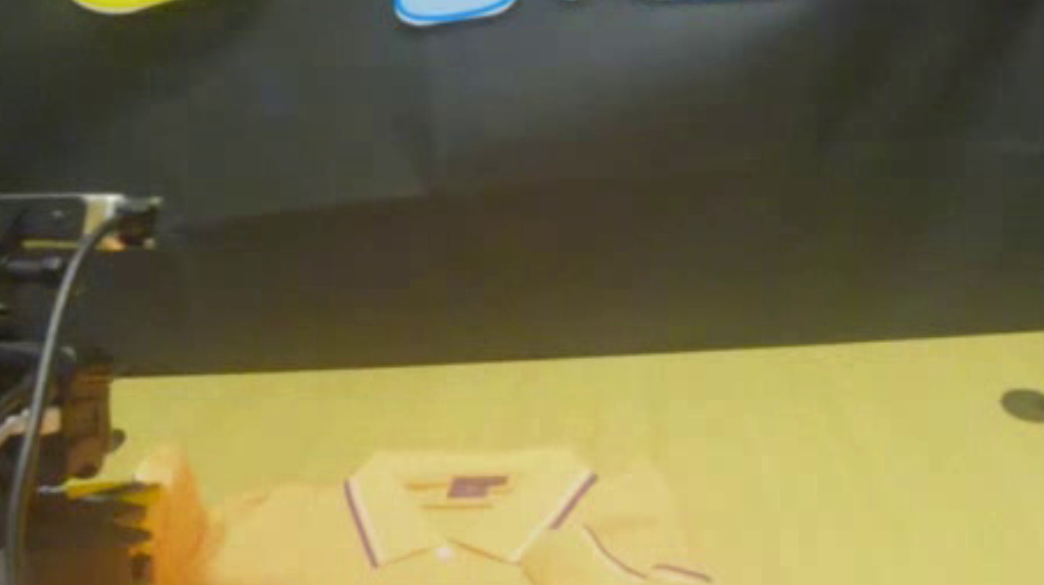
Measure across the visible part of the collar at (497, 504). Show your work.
True span ≈ 15.5 cm
Opposite edges: (351, 510), (577, 502)
Span in the image = √((577 - 351)² + (510 - 502)²) = 226 px
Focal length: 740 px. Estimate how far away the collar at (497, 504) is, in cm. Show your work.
Distance = focal length × true span / span in the image = 740 × 15.5 / 226 = 50.8 cm
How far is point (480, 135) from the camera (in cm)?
61.0
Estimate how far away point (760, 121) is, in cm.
59.7
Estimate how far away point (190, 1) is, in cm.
55.1
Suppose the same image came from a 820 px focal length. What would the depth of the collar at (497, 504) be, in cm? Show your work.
Distance = focal length × true span / span in the image = 820 × 15.5 / 226 = 56.2 cm
